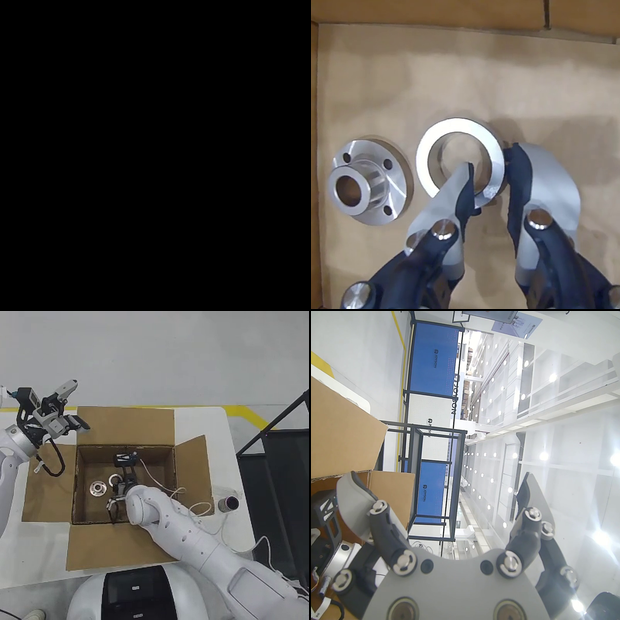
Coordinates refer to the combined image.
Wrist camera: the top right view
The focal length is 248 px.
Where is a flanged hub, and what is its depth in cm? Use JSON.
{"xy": [371, 178], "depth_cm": 14.1}
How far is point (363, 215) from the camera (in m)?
0.162
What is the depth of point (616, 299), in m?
0.066
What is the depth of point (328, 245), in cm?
18.4
